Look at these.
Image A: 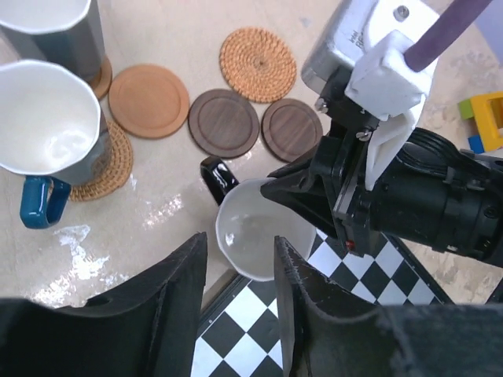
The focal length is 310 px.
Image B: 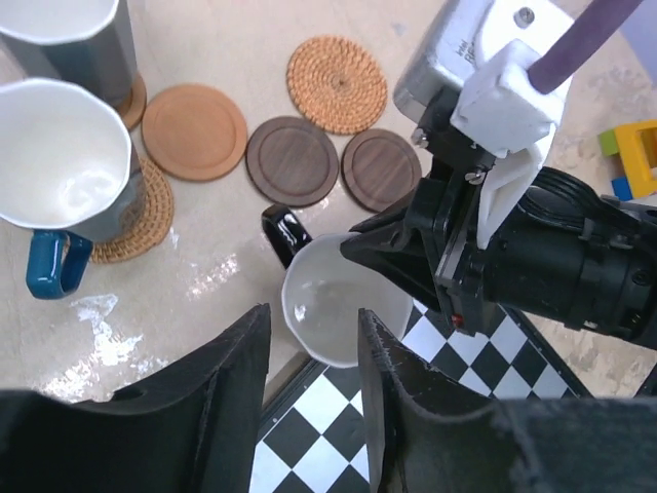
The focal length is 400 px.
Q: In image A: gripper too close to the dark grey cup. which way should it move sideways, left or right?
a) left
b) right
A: b) right
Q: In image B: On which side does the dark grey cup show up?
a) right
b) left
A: b) left
